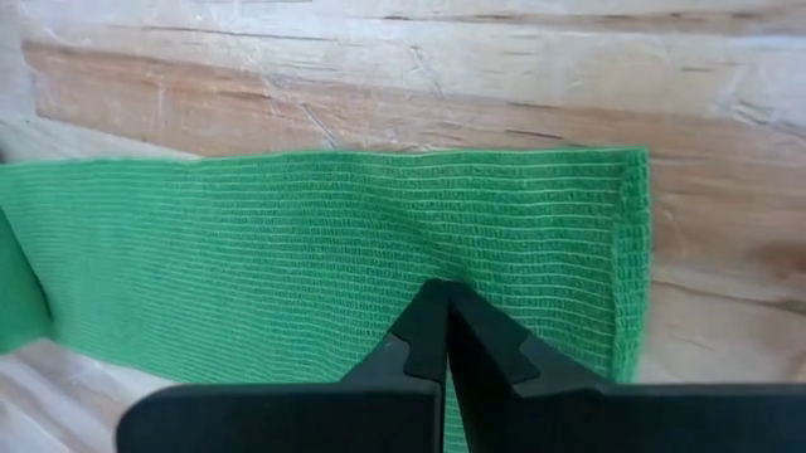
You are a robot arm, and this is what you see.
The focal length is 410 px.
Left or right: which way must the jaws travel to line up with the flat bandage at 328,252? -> left
